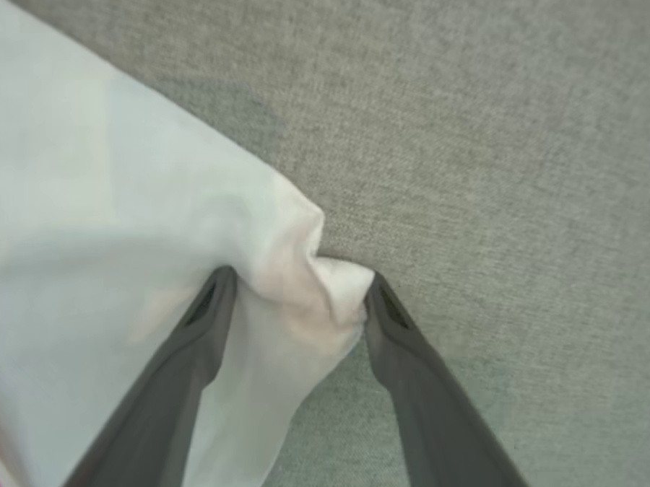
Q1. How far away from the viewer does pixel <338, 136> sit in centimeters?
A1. About 8.7 cm.

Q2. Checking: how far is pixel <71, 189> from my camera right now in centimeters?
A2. About 7.2 cm.

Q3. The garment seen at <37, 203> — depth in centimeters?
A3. About 7.1 cm.

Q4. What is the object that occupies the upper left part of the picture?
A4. It is a piece of soft, white fabric.

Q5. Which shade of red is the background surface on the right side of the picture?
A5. It is grey, not red.

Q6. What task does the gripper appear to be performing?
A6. The gripper appears to be pinching or grasping a piece of white cloth.

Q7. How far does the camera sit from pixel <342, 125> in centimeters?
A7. About 8.6 cm.

